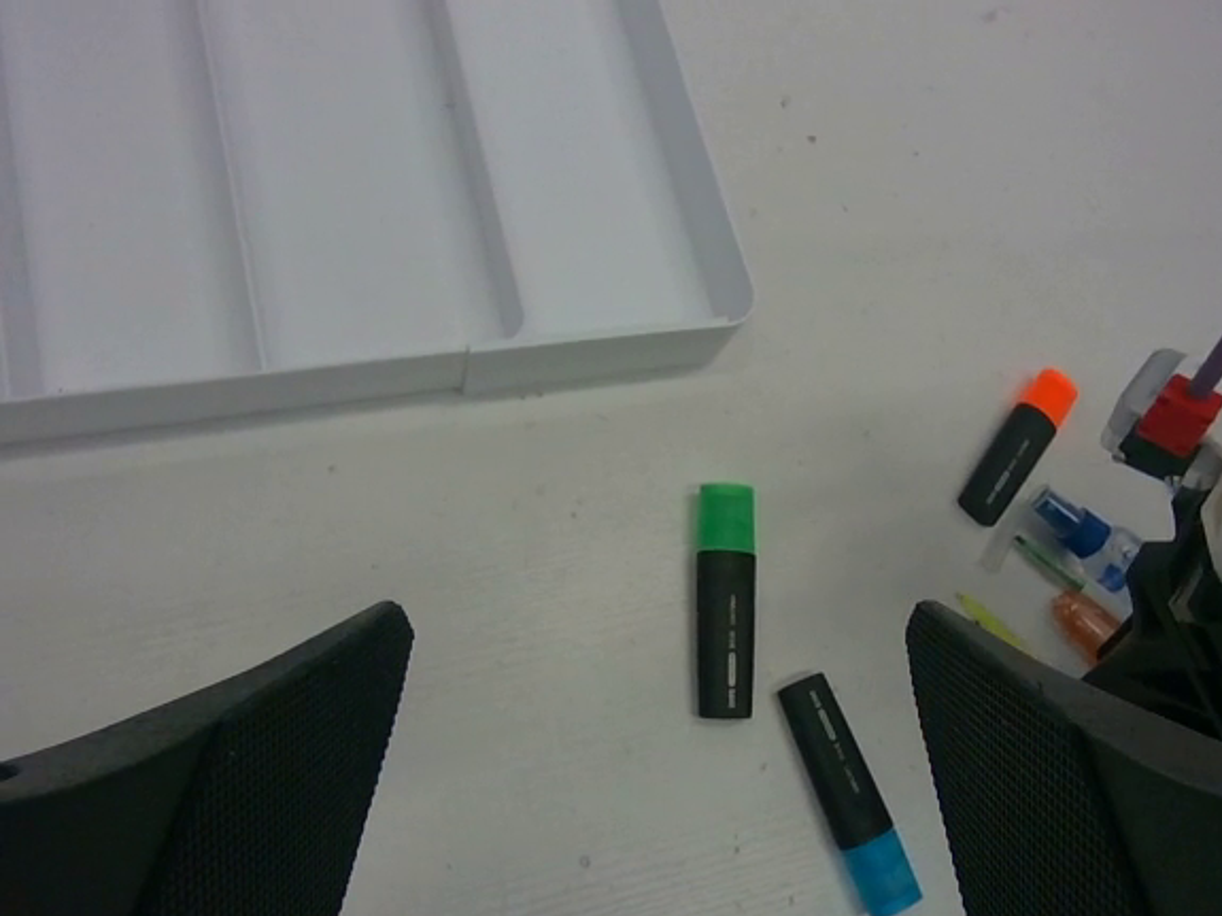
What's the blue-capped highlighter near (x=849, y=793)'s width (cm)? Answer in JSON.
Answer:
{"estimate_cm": 2.6}
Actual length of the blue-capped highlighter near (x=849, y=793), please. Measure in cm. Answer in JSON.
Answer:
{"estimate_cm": 10.7}
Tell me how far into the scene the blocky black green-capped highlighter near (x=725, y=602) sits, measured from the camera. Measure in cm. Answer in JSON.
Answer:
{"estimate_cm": 36.3}
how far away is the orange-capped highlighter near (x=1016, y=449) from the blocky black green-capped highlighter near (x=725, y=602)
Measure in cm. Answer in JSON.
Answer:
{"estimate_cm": 19.1}
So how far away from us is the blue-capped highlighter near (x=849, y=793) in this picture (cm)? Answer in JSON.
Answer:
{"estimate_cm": 35.7}
